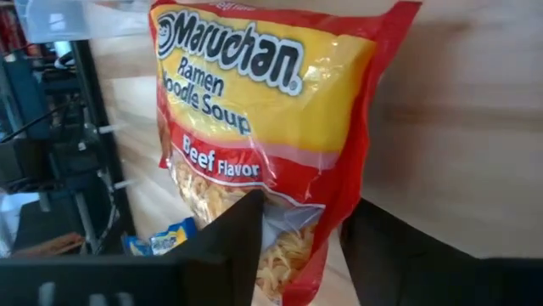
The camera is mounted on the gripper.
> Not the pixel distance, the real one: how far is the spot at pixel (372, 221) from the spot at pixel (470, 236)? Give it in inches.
1.1 in
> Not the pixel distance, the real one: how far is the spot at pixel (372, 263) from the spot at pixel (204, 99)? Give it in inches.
3.1 in
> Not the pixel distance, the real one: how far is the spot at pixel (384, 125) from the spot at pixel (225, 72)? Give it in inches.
2.2 in
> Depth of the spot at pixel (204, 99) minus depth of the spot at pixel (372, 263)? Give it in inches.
1.1 in
